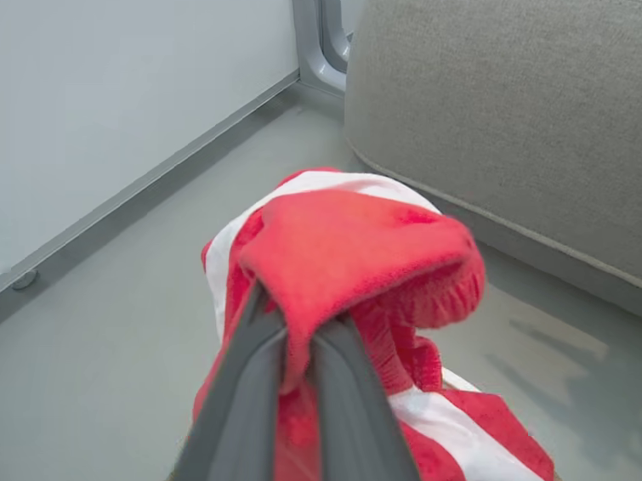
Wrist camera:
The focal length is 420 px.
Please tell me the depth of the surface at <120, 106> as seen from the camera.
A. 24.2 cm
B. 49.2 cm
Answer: B. 49.2 cm
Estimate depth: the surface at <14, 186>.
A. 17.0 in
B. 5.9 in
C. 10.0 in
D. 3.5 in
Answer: A. 17.0 in
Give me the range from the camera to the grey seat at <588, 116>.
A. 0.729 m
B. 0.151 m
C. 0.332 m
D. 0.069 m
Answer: C. 0.332 m
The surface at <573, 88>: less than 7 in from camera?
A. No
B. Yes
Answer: A. No
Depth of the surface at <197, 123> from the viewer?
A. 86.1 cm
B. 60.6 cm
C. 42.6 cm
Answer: B. 60.6 cm
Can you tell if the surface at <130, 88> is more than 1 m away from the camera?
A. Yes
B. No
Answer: B. No
